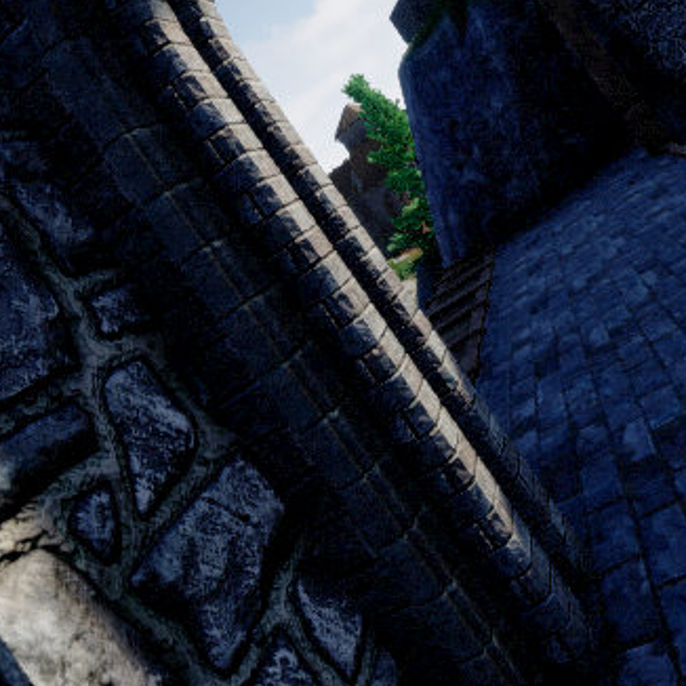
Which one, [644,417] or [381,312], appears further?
[644,417]

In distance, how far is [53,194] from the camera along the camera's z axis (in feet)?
7.14

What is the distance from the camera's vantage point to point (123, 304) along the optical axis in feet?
7.26

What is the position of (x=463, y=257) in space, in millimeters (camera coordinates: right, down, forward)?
(2019, -1494, 11146)

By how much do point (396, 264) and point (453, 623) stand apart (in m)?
42.9

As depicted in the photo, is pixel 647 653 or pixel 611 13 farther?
pixel 611 13

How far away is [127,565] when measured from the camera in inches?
69.4

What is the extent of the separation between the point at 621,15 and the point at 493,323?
25.8ft

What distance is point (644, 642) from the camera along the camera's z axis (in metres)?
2.23

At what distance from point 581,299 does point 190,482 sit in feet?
13.8

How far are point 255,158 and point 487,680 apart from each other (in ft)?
5.47

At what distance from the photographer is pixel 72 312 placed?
6.56ft

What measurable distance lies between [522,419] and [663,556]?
1752mm

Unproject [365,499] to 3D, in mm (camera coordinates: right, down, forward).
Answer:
(63, 423, 2027)

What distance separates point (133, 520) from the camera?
1.84m

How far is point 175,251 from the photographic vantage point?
1.93 meters

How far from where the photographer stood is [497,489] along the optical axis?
233 centimetres

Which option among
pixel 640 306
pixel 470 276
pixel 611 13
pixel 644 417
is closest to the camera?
pixel 644 417

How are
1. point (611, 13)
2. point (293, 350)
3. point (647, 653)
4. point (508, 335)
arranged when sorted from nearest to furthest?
1. point (293, 350)
2. point (647, 653)
3. point (508, 335)
4. point (611, 13)

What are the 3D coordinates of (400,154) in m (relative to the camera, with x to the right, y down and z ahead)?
(1.99, -6.56, 22.31)

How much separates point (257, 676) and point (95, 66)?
1.73 m

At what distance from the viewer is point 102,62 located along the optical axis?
6.14 ft

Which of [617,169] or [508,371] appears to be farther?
[617,169]
